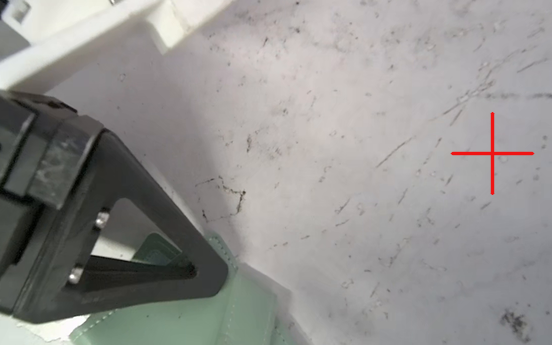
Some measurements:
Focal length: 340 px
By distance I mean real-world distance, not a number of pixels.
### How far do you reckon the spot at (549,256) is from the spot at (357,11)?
Roughly 13.2 cm.

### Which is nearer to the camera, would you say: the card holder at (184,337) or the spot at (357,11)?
The card holder at (184,337) is nearer the lens.

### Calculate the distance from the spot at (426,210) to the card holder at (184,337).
12.2 cm or so.

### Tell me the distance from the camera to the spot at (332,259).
The depth is 16.4 cm.

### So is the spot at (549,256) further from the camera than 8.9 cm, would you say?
Yes.

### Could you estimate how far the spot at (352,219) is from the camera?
Somewhere near 16.7 cm.

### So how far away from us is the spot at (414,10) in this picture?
Depth: 18.2 cm.

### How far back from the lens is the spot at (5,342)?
It's 15.4 cm away.

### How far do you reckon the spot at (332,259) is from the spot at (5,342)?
Somewhere around 17.5 cm.

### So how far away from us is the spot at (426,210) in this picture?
It's about 16.8 cm away.

